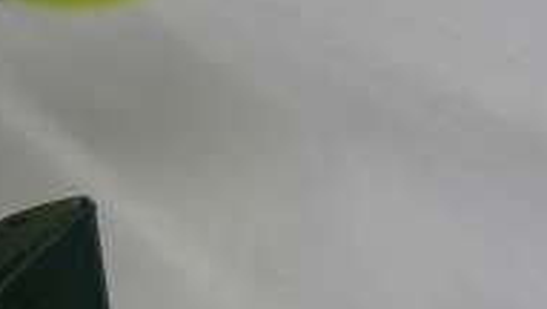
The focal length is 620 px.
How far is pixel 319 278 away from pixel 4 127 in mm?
134

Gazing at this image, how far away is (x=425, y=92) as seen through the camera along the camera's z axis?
0.257 meters

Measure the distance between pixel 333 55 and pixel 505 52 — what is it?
8.2 centimetres

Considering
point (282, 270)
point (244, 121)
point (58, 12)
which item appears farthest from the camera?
point (58, 12)

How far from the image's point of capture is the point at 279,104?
25.1 cm

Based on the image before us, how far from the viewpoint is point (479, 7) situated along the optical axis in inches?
12.89

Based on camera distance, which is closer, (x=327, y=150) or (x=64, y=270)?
(x=64, y=270)

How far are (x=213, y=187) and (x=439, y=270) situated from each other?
7.9 cm

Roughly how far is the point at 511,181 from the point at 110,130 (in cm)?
14.6

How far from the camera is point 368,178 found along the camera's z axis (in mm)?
212

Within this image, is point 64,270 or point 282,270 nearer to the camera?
point 64,270

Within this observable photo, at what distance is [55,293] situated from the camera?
0.079 meters

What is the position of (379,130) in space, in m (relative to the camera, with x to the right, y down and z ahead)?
(0.041, -0.009, 0.235)

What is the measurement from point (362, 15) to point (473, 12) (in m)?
0.060

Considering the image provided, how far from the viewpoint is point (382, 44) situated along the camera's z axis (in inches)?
11.53

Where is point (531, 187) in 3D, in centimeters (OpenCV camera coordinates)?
(9.0, 1.1, 20.7)

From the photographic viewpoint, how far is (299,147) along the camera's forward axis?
0.748ft

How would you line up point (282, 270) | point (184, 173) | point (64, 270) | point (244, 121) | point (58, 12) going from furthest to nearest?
point (58, 12)
point (244, 121)
point (184, 173)
point (282, 270)
point (64, 270)

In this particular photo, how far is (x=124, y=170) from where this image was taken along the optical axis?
0.716ft

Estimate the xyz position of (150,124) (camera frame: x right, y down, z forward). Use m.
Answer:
(-0.044, -0.011, 0.240)

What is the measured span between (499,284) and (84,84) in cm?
18.0

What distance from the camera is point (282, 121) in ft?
0.790

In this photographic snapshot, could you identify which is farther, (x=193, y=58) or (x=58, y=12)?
(x=58, y=12)
